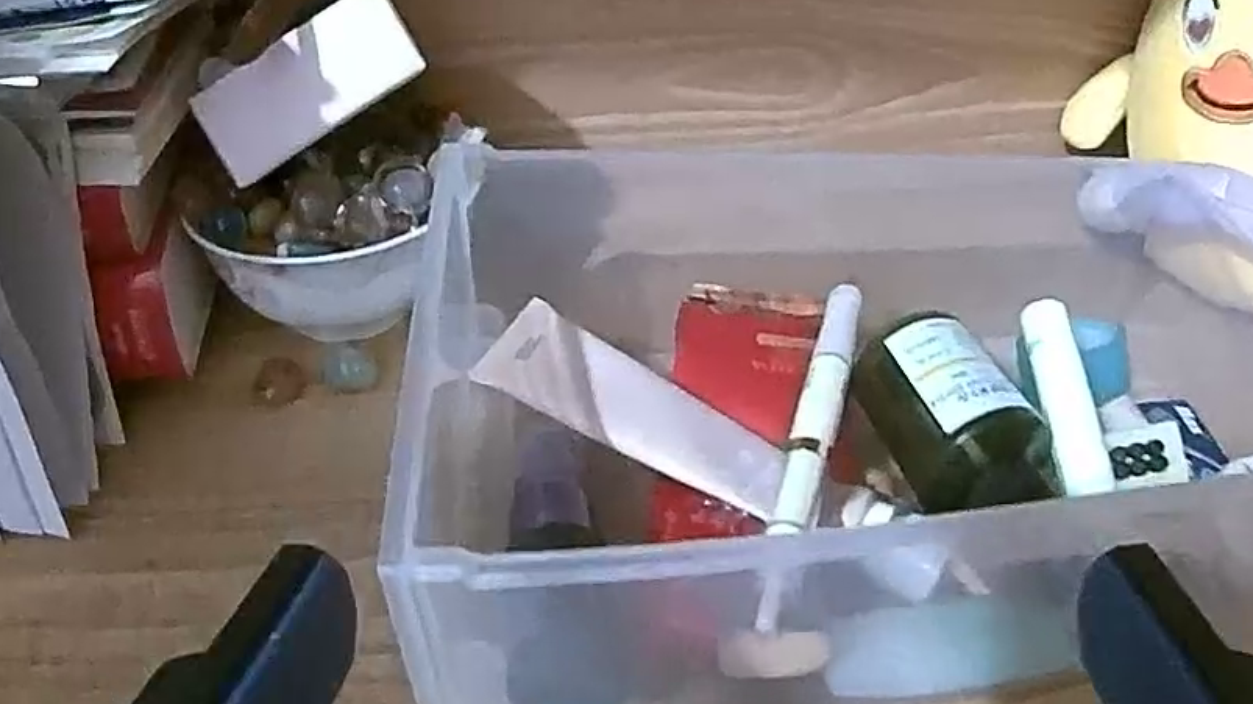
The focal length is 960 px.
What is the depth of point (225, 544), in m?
0.239
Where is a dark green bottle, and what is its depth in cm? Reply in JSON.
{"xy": [965, 436], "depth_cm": 24.5}
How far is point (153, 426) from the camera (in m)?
0.273
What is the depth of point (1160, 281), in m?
0.333
